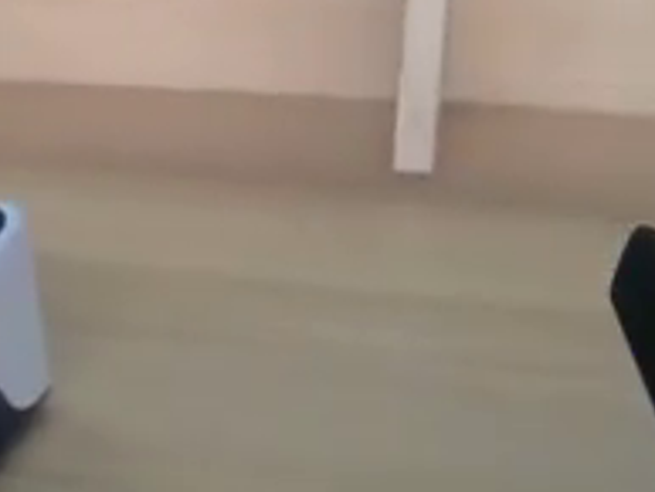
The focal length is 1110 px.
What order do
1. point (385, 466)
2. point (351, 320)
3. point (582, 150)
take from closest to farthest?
point (385, 466) → point (351, 320) → point (582, 150)

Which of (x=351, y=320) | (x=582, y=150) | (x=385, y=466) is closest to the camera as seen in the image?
(x=385, y=466)

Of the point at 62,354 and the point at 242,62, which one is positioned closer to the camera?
the point at 62,354

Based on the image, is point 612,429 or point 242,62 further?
point 242,62

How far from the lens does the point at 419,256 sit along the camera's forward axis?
0.462 m

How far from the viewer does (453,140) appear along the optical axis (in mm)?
574

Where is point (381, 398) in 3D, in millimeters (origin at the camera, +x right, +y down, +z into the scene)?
(16, 50, 366)

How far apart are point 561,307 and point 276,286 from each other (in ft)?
0.343

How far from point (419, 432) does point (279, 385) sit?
50 mm

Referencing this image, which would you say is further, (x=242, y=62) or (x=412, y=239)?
(x=242, y=62)

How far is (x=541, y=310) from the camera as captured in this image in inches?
16.69

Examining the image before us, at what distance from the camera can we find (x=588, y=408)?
368mm

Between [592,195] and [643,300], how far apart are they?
1.321 feet

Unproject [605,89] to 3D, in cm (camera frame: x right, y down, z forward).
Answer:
(13.6, -7.8, 60.2)

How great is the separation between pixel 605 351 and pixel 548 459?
0.070m

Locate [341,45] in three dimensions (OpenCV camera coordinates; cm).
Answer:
(0.4, -10.9, 62.5)

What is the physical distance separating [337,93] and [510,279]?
0.223m

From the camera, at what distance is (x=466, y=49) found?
605 mm

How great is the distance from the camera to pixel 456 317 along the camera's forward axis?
417 millimetres

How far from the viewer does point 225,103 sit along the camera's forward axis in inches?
24.59

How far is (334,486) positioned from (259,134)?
29.3 cm

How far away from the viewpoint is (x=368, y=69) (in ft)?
2.055

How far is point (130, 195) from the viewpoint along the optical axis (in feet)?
1.674
